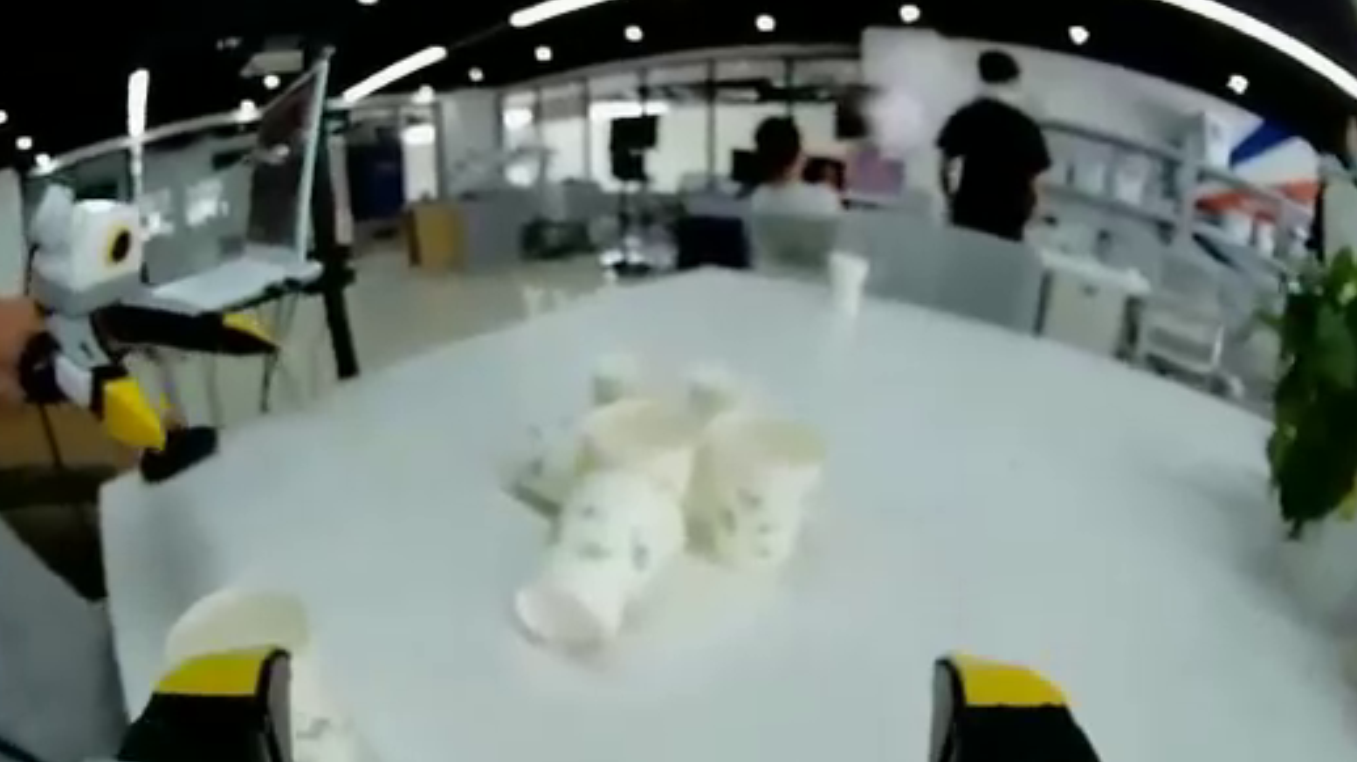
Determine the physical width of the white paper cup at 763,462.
67 mm
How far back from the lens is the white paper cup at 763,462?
299 mm
